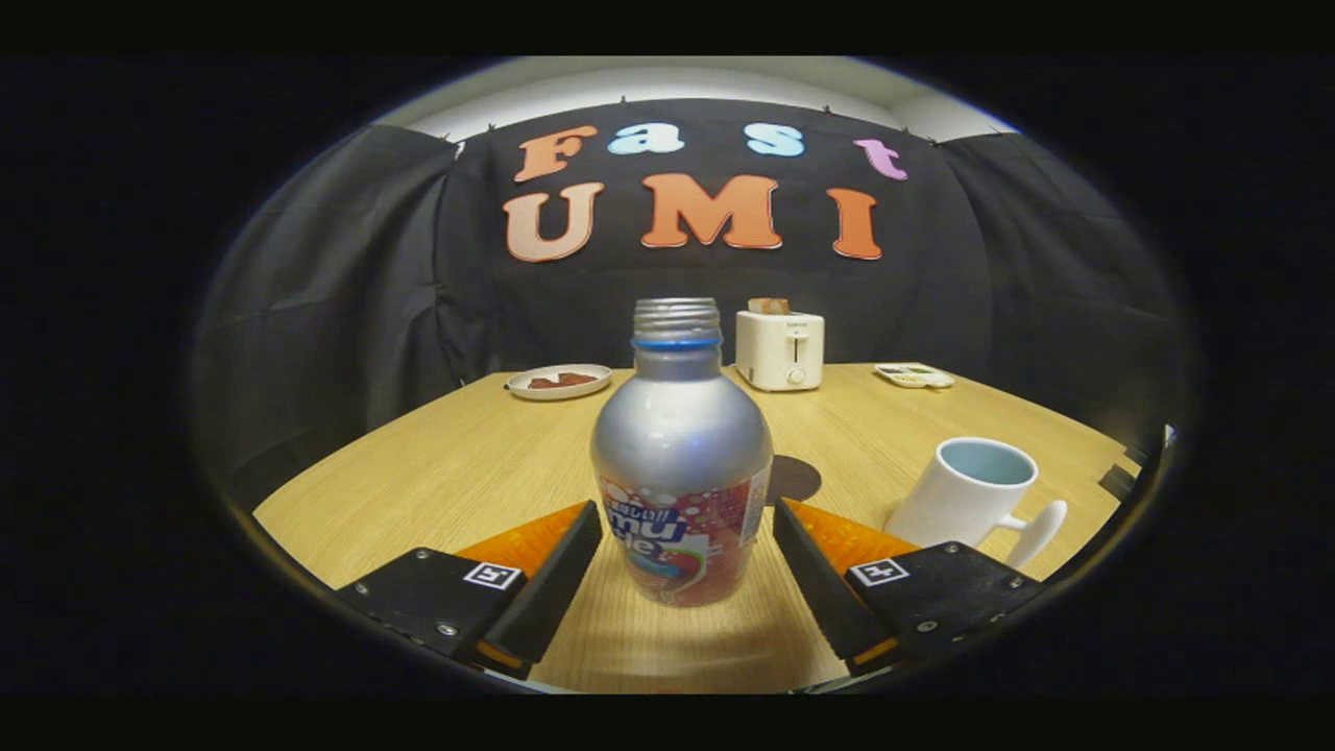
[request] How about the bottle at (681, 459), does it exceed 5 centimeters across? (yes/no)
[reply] Yes.
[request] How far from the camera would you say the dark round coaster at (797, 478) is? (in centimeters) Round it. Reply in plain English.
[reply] The dark round coaster at (797, 478) sits 27 centimeters from the camera.
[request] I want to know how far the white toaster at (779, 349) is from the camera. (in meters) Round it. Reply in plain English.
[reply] The camera sees the white toaster at (779, 349) at a depth of 0.51 meters.
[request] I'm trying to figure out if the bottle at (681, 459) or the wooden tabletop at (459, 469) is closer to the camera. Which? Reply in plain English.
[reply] In the comparison between the bottle at (681, 459) and the wooden tabletop at (459, 469), the closer to the camera is the bottle.
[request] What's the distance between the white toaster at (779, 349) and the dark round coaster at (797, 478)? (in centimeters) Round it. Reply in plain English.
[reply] Between the white toaster at (779, 349) and the dark round coaster at (797, 478), the distance is 30 centimeters.
